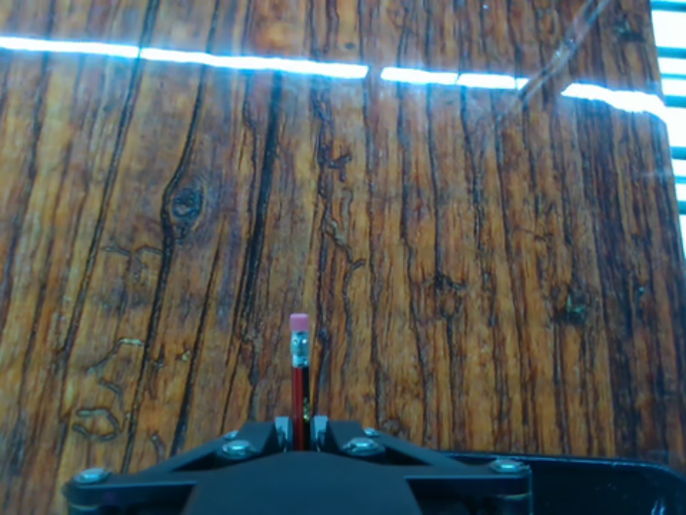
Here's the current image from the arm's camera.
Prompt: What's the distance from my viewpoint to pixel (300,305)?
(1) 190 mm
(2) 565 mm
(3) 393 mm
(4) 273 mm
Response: 3

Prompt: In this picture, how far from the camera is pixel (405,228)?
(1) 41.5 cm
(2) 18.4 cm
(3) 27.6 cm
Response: 1

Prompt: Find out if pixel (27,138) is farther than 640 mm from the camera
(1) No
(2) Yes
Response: 1

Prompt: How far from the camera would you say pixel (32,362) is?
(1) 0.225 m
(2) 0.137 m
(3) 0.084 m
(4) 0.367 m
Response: 4

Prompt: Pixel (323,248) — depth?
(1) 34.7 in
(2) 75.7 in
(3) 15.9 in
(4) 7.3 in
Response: 3

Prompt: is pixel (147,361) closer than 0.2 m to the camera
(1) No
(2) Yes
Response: 1

